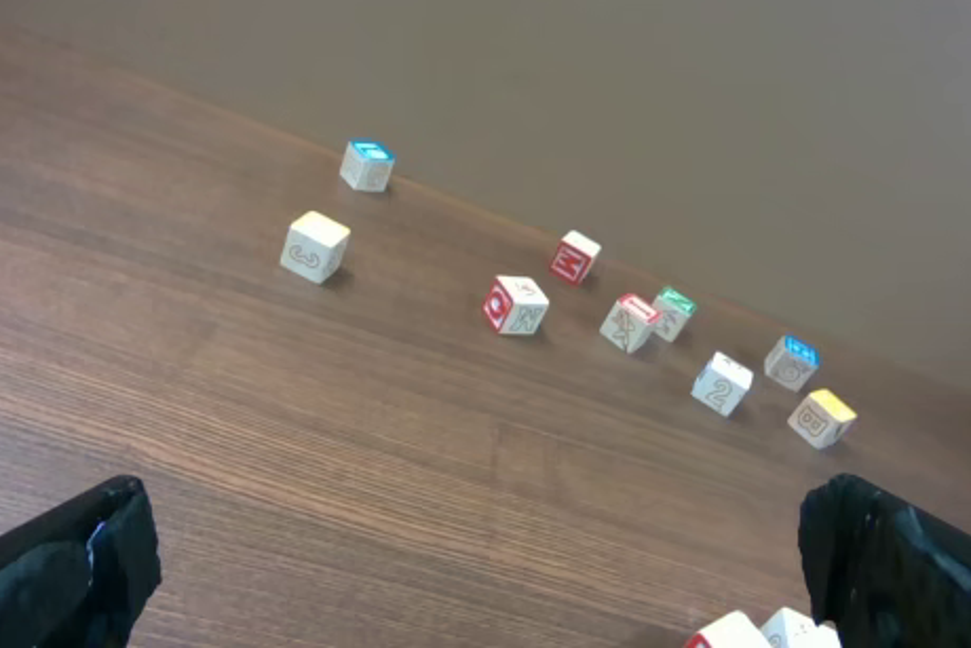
Projected onto the approach axis, the distance from the fingertips to the airplane-marked cube at (317, 237) comes to 31.8 cm.
Aligning the TCP with the airplane-marked cube at (317, 237) requires a shift to the left.
